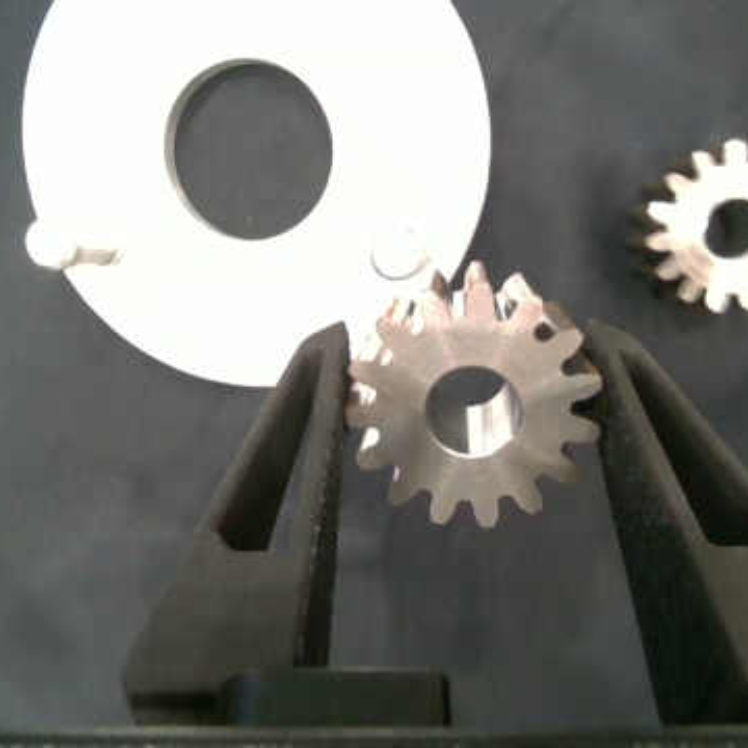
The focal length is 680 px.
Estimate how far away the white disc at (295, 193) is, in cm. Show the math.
Physical span ≈ 13.6 cm
Endpoints: (32, 193), (485, 193)
Apparent span = 485 − 32 = 453 px
Depth = focal length × physical span ÷ apparent span = 680 × 13.6 ÷ 453 = 20.4 cm
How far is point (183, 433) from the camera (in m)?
0.223
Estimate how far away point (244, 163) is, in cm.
20.1
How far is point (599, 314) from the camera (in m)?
0.200
